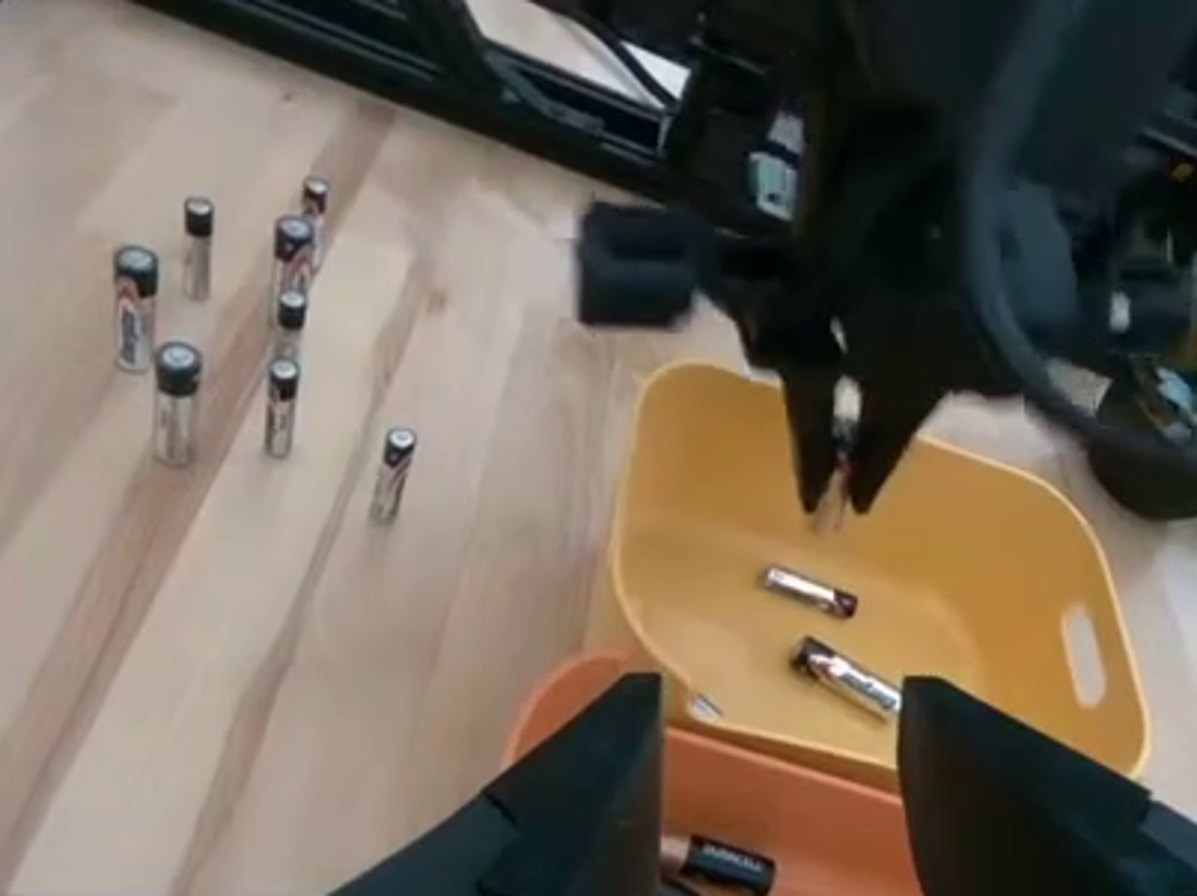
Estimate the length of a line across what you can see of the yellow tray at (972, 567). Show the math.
True size ≈ 20.9 cm
Edges: (616, 522), (1136, 684)
Apparent size = √((1136 − 616)² + (684 − 522)²) = 545 px
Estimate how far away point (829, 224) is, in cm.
24.2
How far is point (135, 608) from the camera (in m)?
0.30
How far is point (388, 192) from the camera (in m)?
0.48
